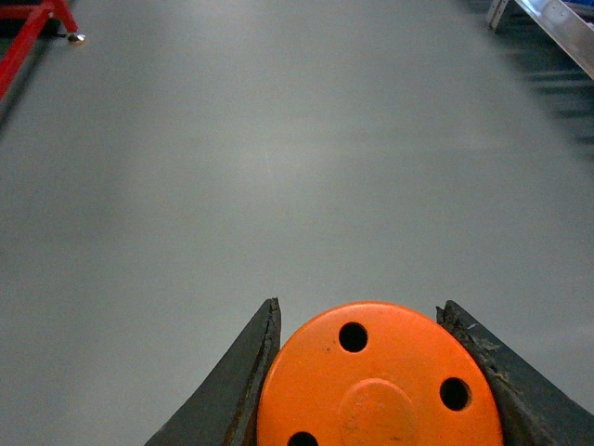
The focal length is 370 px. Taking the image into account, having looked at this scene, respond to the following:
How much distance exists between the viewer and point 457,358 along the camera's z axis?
89 millimetres

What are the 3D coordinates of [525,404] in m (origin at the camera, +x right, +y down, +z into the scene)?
(0.039, 0.031, 0.065)

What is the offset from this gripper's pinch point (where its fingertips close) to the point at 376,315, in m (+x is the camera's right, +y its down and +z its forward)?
(0.007, -0.005, -0.024)

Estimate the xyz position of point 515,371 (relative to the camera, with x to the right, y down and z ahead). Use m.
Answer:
(0.040, 0.026, 0.069)

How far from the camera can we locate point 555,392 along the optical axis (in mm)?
66

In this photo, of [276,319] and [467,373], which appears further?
[276,319]

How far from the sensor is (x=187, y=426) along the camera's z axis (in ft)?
0.20

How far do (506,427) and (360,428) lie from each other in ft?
0.09

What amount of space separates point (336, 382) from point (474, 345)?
0.098 ft

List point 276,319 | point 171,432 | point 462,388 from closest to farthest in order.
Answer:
point 171,432, point 462,388, point 276,319

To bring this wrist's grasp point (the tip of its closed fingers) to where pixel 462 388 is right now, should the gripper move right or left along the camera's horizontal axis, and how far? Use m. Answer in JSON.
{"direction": "right", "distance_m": 0.031}

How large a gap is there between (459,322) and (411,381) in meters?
0.02

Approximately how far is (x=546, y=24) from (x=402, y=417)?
195.8cm

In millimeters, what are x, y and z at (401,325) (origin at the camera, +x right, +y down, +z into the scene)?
(21, 20, 77)

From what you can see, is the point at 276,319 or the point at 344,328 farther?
the point at 276,319

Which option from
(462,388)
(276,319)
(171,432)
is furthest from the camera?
(276,319)

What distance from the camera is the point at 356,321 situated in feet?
0.25

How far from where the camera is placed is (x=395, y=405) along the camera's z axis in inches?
2.72

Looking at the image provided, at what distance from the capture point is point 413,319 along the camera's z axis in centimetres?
7.7

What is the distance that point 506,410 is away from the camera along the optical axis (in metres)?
0.07

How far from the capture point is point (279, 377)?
0.240 ft

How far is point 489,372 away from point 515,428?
0.01 meters

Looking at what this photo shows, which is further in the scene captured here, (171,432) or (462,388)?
(462,388)

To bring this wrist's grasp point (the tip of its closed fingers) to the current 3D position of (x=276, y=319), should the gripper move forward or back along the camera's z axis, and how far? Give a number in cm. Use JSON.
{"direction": "forward", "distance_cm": 3.8}

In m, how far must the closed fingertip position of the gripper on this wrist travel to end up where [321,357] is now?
0.03

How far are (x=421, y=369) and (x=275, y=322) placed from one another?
7.6 centimetres

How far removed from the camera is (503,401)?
0.07 metres
